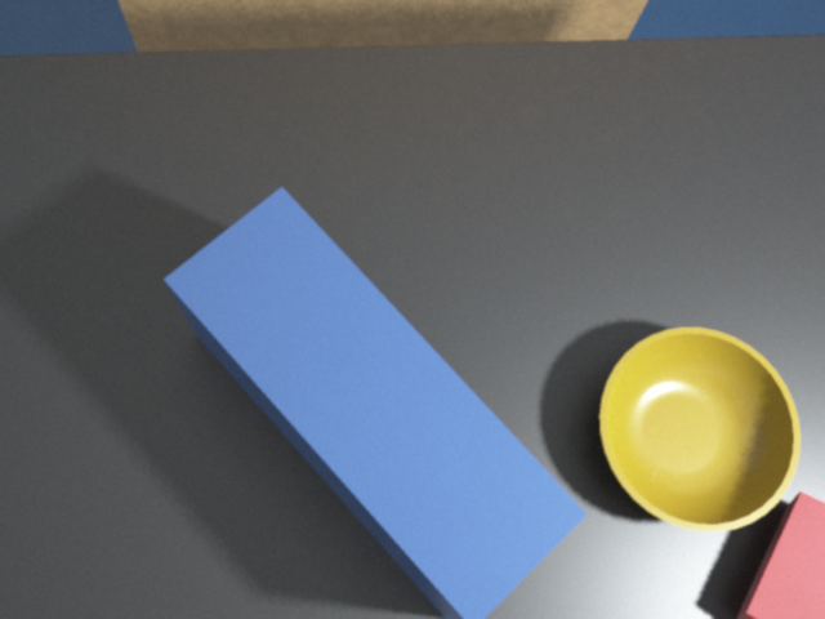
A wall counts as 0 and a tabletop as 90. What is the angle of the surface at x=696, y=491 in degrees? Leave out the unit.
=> 57
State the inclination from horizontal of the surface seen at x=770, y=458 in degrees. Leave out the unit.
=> 59
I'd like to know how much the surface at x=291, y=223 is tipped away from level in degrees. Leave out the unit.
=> 0
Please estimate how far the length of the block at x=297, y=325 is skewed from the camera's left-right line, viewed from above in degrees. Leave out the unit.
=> 47
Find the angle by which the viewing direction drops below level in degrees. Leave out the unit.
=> 73
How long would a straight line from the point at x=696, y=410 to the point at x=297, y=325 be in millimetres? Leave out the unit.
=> 209
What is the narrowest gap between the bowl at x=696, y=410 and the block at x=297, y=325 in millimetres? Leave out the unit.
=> 36
